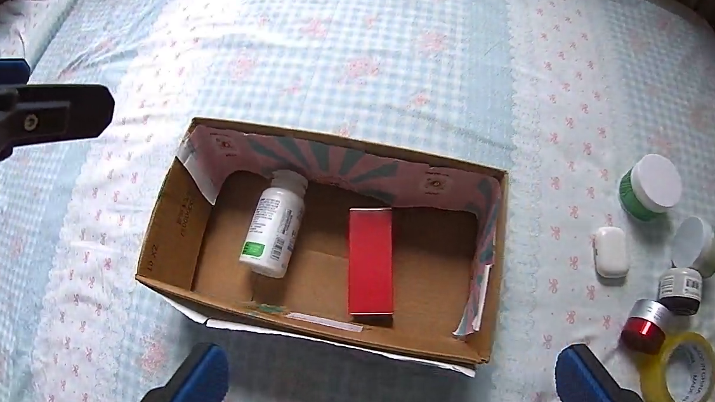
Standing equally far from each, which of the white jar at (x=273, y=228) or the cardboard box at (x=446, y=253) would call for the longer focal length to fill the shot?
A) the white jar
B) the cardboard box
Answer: A
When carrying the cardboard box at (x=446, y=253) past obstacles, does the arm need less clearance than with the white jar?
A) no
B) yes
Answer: A
